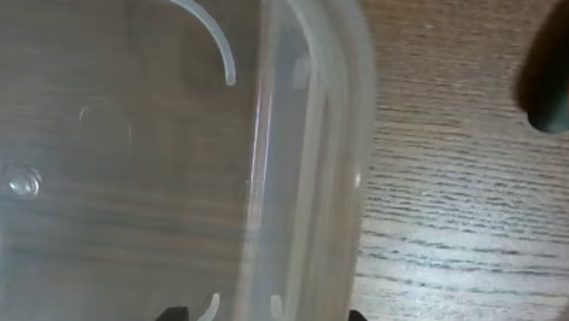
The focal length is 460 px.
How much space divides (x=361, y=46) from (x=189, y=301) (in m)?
0.124

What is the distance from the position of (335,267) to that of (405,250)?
28mm

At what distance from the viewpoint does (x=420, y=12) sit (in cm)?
14.5

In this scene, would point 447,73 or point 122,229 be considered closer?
point 447,73

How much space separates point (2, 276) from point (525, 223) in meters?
0.212

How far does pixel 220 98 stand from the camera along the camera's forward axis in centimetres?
15.5

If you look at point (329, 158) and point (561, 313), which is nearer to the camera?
point (329, 158)

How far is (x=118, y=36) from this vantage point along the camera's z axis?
14.4 centimetres

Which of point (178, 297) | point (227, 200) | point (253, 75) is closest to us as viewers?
point (253, 75)

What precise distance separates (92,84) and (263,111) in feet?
0.191

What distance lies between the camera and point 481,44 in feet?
0.490

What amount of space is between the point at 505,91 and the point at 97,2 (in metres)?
0.135

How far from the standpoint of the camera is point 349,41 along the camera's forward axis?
5.84 inches

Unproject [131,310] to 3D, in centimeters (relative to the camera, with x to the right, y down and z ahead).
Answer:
(-6.7, 6.5, 19.5)

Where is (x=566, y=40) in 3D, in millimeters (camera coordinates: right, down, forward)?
(89, -38, 150)

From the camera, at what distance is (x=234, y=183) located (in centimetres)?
16.9

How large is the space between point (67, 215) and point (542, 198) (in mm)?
180

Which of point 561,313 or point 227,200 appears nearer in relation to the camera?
point 227,200

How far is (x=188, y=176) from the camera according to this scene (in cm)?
16.8

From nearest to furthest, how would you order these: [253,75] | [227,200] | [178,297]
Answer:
[253,75], [227,200], [178,297]

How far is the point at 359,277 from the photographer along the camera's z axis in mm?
190

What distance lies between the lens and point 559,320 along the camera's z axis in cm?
20.2

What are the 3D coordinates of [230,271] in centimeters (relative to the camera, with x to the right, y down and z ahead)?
(-2.2, 4.5, 18.7)
